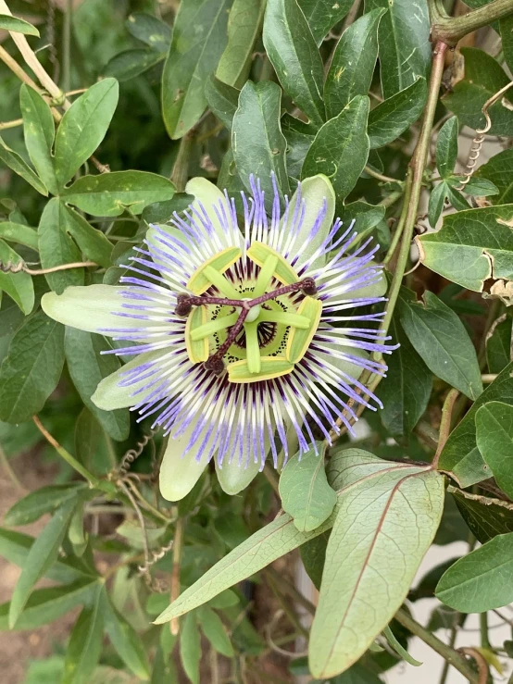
Determine the additional camera distance of the lobed leaf at (442, 342) over the spot at pixel (498, 560).
a: 3.1 centimeters
b: 1.9 centimeters
c: 1.2 centimeters
Answer:
a
If I'm looking through this camera, how far away is the pale green petal at (90, 308)?
a: 52.0 centimeters
b: 33.9 centimeters
c: 22.1 centimeters
Answer:
c
Estimate the real-world distance between the green leaf at (266, 547) and the lobed leaf at (442, 342).
a: 4.4 centimeters
b: 2.7 centimeters
c: 1.7 centimeters
d: 7.1 centimeters
Answer:
d
Does the green leaf at (266, 547) or the spot at pixel (435, 48) sit farther from the camera?
a: the green leaf at (266, 547)
b: the spot at pixel (435, 48)
Answer:
b
distance from camera to the flower center at (248, 318)?
a: 22.5 centimeters
b: 49.5 centimeters
Answer:
a
